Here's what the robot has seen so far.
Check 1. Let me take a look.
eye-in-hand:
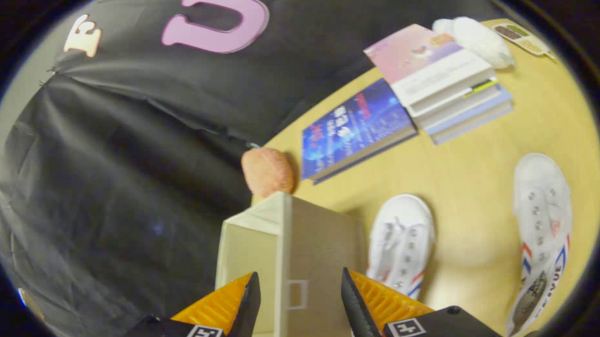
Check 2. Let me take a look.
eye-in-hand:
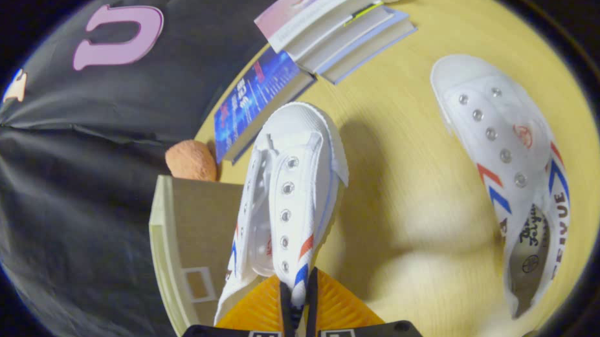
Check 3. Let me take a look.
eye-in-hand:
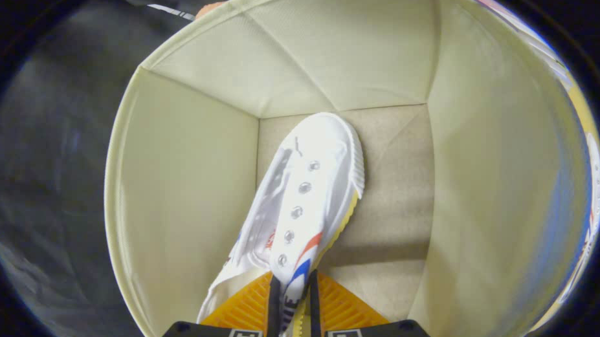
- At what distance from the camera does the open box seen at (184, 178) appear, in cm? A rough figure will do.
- 15 centimeters.
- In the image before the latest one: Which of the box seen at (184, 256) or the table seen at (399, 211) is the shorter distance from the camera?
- The box.
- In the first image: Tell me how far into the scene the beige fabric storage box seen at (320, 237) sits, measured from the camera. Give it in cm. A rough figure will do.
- 26 centimeters.
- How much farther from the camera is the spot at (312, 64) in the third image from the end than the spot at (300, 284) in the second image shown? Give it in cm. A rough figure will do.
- 51 centimeters.
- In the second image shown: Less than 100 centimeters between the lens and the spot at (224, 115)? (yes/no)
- Yes.
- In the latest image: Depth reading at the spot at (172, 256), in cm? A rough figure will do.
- 13 centimeters.
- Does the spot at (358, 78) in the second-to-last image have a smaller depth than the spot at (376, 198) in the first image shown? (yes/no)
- Yes.
